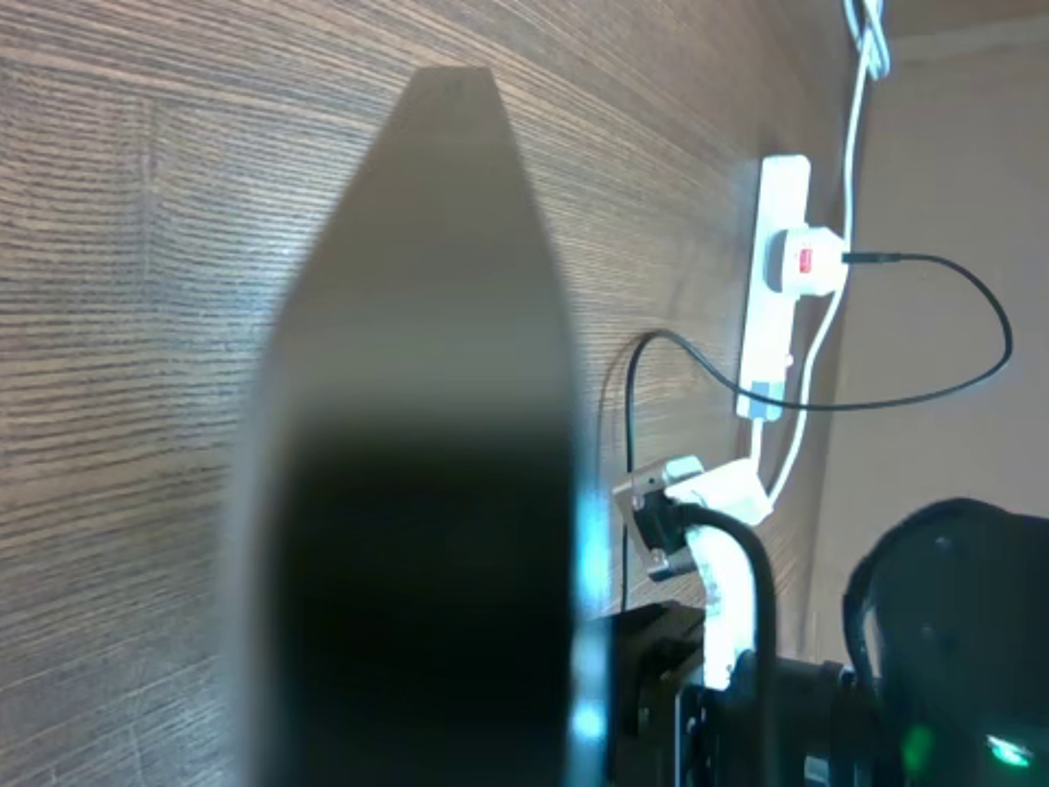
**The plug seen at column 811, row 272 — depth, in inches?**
It's 20.0 inches away.

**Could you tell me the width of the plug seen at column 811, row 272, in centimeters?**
About 4.5 centimeters.

